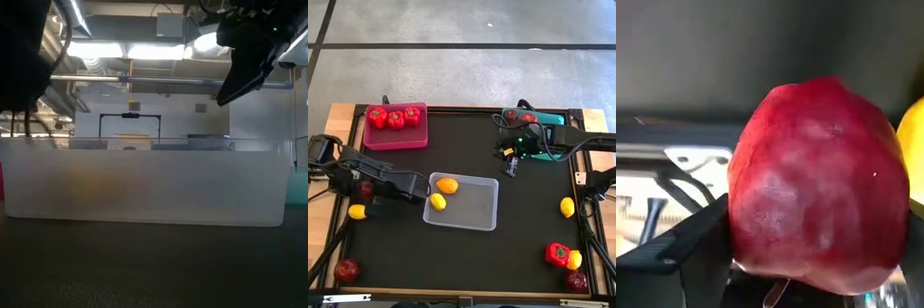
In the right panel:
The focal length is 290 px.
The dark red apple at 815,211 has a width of 5.5 cm.
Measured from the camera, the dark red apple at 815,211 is 7.9 cm away.
